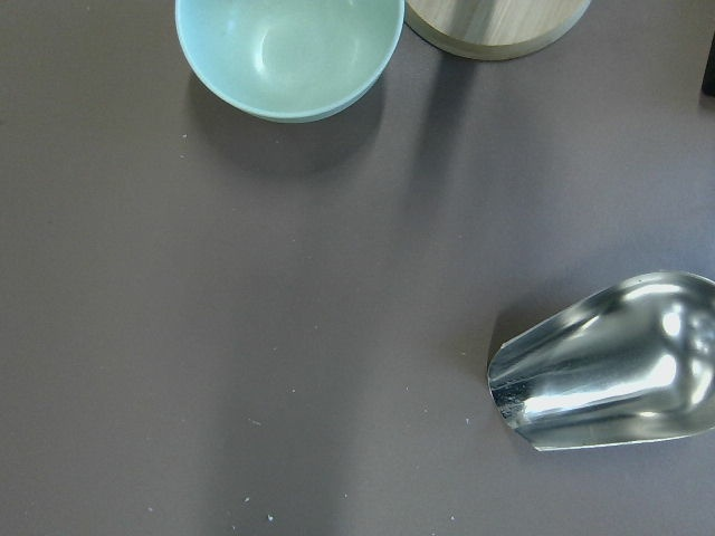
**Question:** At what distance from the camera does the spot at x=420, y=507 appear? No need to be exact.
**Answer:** 33cm

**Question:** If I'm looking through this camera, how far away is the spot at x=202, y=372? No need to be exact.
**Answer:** 35cm

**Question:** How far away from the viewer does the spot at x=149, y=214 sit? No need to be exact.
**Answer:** 35cm

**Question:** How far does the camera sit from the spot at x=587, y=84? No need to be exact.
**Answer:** 35cm

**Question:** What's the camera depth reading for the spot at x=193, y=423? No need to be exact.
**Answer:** 34cm

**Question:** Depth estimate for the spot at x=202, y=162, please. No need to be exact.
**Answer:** 36cm

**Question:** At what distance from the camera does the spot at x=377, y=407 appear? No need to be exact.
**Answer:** 34cm

